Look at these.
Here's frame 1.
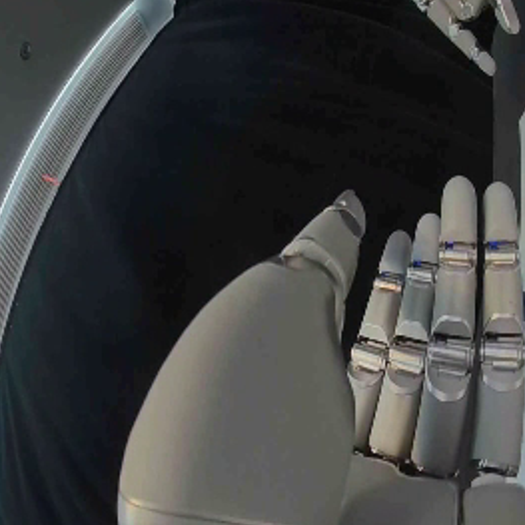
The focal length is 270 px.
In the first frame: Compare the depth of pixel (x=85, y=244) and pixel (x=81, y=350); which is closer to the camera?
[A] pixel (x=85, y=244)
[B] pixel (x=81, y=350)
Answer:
B
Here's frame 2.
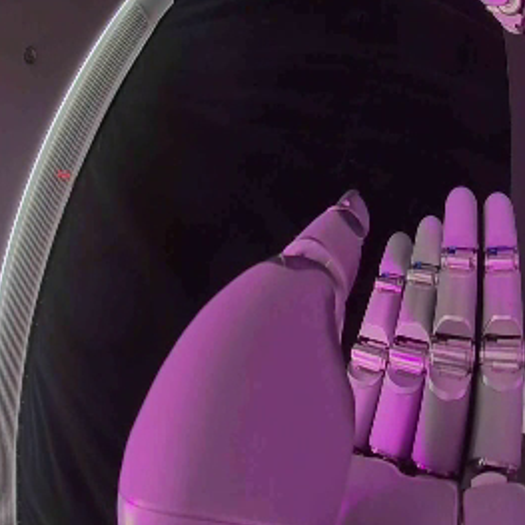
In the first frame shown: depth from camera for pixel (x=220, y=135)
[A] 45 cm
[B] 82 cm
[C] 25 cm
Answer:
B
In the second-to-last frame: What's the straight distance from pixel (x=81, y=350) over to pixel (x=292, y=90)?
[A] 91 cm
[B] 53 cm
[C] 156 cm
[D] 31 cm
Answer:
A
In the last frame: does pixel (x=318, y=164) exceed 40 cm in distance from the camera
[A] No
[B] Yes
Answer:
B
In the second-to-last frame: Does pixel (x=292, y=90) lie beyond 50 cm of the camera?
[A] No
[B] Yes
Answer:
B
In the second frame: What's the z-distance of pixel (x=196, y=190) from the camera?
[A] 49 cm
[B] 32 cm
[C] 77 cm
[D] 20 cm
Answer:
C
